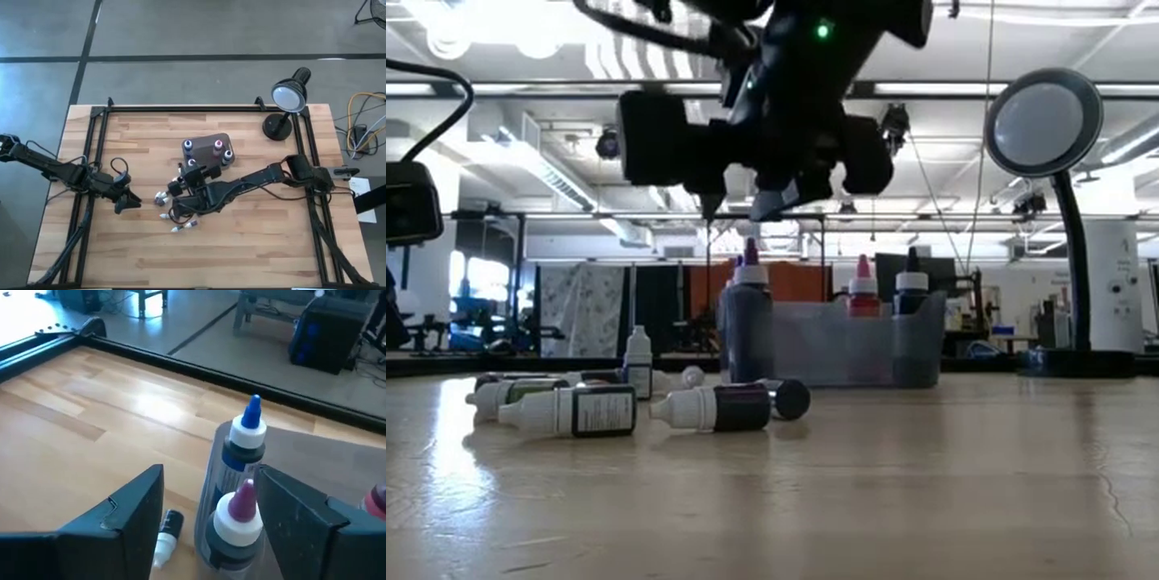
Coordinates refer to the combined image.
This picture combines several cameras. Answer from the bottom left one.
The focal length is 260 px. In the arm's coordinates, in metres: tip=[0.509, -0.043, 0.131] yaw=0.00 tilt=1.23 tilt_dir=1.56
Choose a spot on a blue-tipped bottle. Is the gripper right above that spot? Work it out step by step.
Blue-tipped bottle: pixel (245, 439)
Where the gripper would land: (206, 554)
Offset right in the picture ≈ 0.034 m
Offset up in the picture ≈ 0.083 m
Picture right, in the arm's axes = (cos(yaw), sin(yaw)) = (cos(0.00), sin(0.00)) = (1.000, 0.000)
Picture up, in the arm's axes = (-sin(yaw), cos(yaw)) = (0.000, 1.000)
Move = offset right · picture right + offset up · picture up = 0.034 · (1.000, 0.000) + 0.083 · (0.000, 1.000) = (0.034, 0.083) m
Goal = tip + move = (0.509, -0.043) + (0.034, 0.083) = (0.543, 0.040) m
Distance to move = √(0.034² + 0.083²) = 0.090 m
Lined up (within 0.02 m)? 0.090 ≥ 0.02, so no
